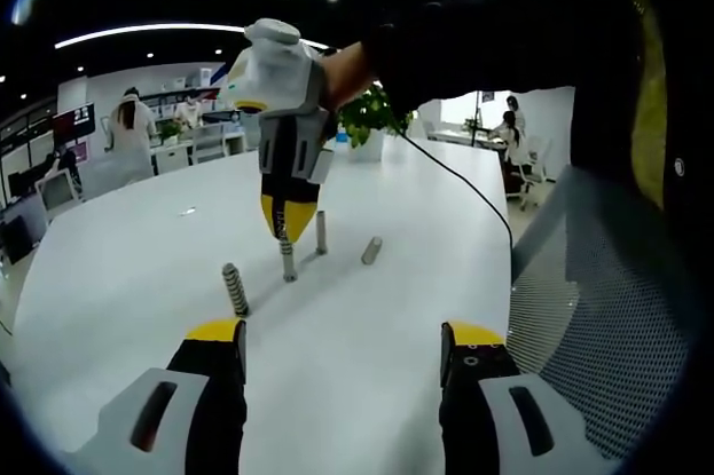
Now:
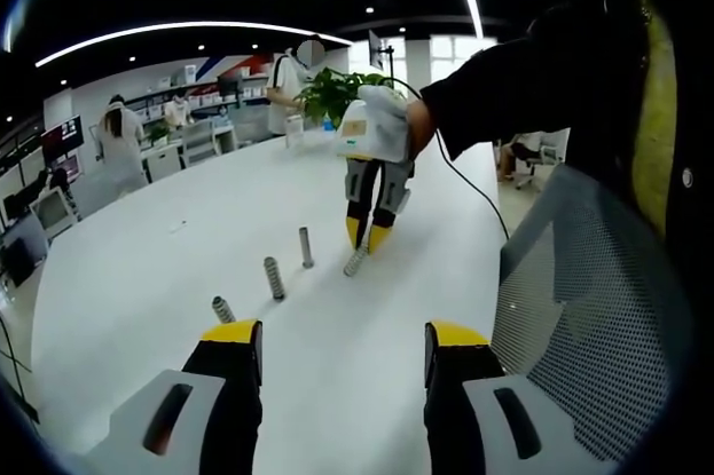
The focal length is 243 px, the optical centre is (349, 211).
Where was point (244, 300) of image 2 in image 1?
[254, 278]
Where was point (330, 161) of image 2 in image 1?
[344, 166]
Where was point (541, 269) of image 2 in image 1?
[553, 266]
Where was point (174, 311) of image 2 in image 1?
[175, 288]
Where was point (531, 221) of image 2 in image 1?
[540, 221]
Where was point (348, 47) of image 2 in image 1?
hidden
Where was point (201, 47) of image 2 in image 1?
[218, 51]
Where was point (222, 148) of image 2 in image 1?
[232, 151]
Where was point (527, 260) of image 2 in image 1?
[538, 260]
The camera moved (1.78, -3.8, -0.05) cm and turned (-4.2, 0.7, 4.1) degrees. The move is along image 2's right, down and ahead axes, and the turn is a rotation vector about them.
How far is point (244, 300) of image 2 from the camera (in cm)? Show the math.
In image 1: (254, 278)
Lens distortion: too large to triangulate
Depth by eye ≈ 26.6 cm
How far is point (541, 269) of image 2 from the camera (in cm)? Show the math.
In image 1: (553, 266)
Lens distortion: too large to triangulate
Depth by eye ≈ 22.5 cm
